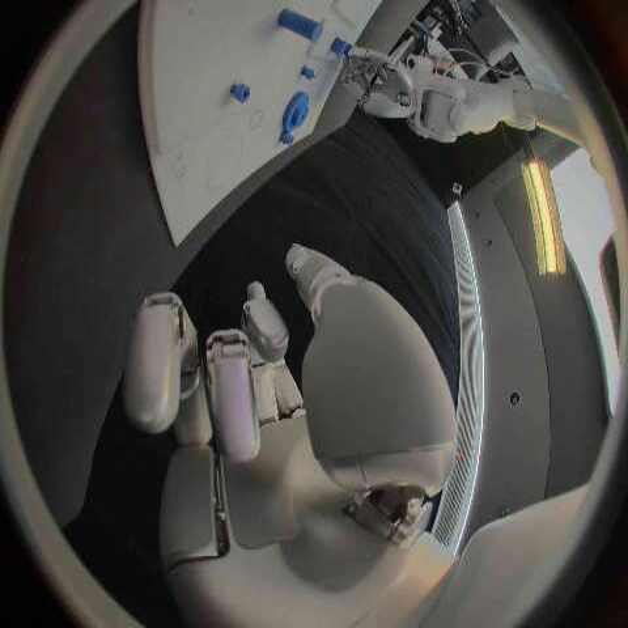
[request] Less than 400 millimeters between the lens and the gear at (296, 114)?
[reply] Yes.
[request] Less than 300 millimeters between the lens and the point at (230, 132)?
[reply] Yes.
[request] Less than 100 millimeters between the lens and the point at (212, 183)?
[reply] No.
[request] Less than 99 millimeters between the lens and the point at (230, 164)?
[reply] No.
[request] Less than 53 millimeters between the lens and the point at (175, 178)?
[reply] No.
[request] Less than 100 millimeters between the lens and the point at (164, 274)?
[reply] No.
